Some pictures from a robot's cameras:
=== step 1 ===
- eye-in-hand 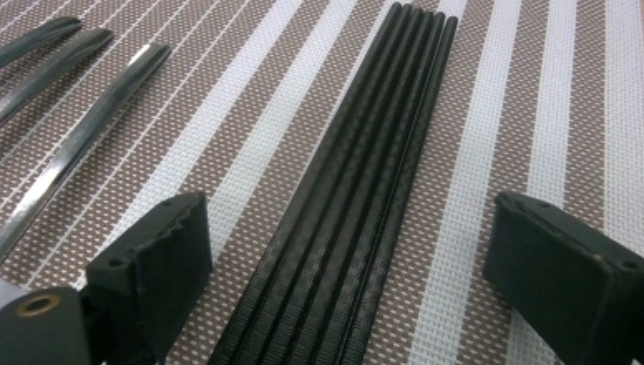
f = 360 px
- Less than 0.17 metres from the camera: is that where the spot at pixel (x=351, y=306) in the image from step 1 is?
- Yes.
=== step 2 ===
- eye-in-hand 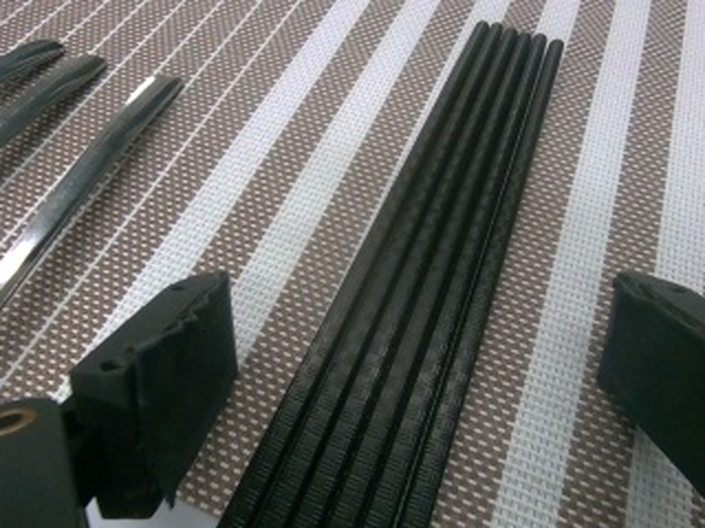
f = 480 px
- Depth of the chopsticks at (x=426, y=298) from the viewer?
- About 0.105 metres from the camera.
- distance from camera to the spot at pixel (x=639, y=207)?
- 0.119 metres, roughly.
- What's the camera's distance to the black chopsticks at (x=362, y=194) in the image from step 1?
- Somewhere near 0.109 metres.
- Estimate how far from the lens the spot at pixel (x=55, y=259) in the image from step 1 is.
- 0.102 metres.
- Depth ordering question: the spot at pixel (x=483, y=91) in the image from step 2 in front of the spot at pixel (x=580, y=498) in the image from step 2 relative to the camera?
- No.
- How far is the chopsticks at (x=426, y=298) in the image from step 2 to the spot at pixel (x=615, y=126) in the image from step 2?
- It's about 0.080 metres.
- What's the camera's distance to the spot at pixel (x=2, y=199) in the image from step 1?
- Estimated at 0.111 metres.
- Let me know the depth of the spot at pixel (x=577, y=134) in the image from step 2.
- Looks like 0.132 metres.
